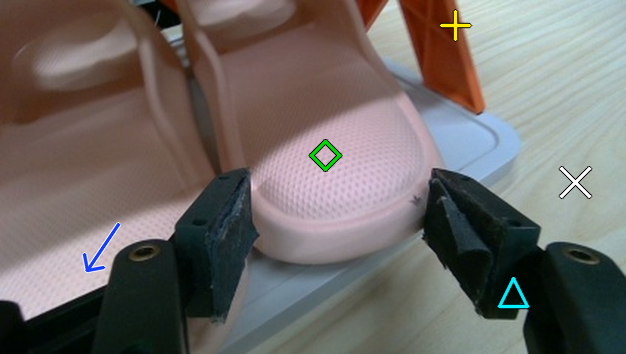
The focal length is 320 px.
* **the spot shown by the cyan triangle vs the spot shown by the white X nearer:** the spot shown by the cyan triangle
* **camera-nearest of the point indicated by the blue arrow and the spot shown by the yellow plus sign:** the point indicated by the blue arrow
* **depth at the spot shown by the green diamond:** 99 millimeters
